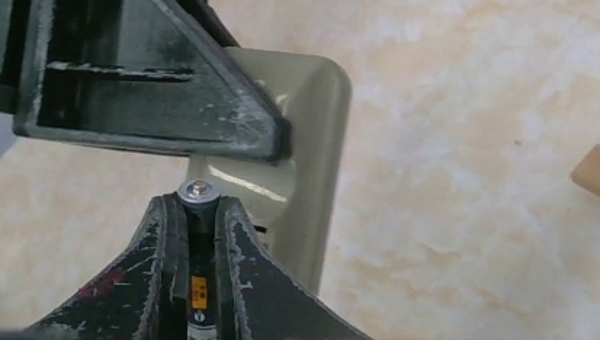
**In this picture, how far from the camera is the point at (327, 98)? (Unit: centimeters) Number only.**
19.3

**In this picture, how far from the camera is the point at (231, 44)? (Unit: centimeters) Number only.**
22.4

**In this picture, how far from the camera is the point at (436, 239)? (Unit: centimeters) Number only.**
42.4

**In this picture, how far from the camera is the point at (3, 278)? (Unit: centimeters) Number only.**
56.9

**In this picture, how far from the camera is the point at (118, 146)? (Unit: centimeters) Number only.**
19.6

